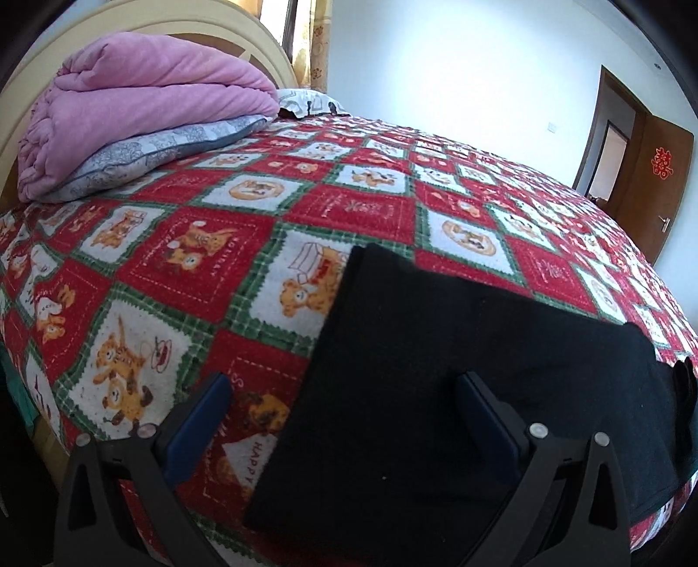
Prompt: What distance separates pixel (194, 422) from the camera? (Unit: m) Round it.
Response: About 0.07 metres.

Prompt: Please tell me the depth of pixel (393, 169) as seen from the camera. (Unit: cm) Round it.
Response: About 32 centimetres.

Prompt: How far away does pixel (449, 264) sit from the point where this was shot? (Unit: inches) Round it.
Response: About 7 inches.

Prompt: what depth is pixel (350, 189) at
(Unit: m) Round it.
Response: About 0.25 metres.

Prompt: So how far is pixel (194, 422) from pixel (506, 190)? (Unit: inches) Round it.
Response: About 22 inches.

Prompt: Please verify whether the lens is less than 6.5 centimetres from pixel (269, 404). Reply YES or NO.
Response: NO.

